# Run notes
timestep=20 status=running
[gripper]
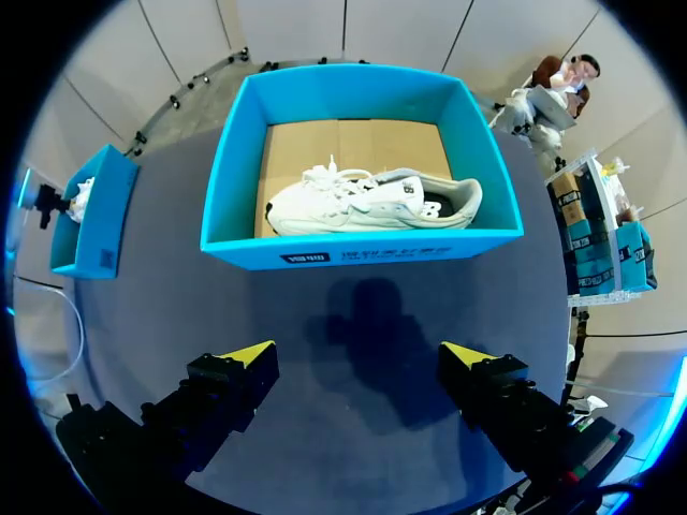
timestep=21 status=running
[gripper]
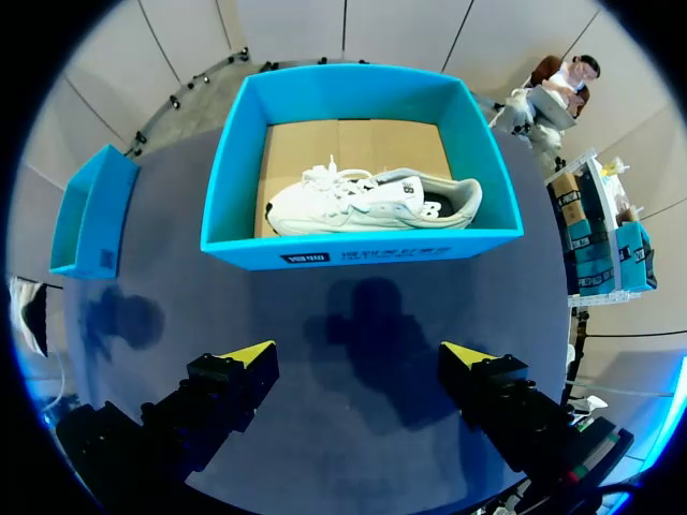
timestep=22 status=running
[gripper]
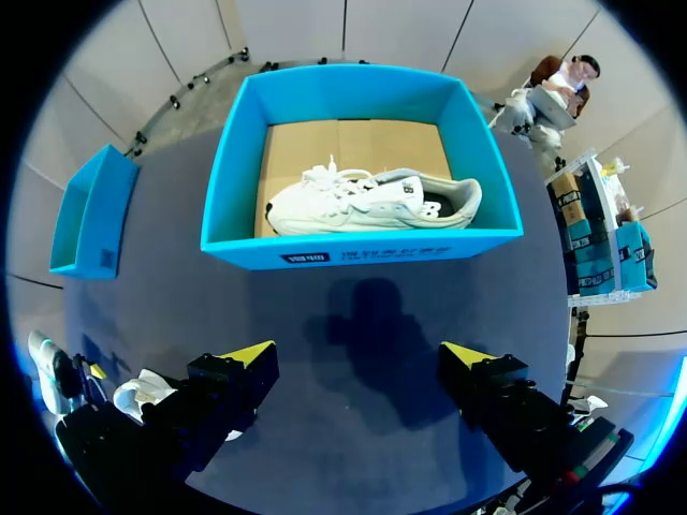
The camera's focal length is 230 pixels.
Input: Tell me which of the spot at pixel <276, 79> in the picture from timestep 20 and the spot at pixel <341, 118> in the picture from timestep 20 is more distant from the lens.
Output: The spot at pixel <341, 118> in the picture from timestep 20
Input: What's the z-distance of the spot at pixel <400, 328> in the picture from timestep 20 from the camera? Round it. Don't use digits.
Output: Thirty-three centimetres
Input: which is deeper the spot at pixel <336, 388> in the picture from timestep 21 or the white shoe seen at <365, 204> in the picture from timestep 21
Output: The spot at pixel <336, 388> in the picture from timestep 21
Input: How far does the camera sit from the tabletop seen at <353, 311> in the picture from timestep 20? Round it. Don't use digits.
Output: Thirty-three centimetres
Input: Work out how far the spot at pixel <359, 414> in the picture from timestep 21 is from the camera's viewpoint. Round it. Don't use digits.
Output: Thirty centimetres
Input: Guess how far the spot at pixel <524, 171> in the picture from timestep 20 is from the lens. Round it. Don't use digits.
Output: Forty-two centimetres
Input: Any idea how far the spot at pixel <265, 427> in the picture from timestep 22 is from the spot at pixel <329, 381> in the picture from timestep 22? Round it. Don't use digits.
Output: Fifteen centimetres
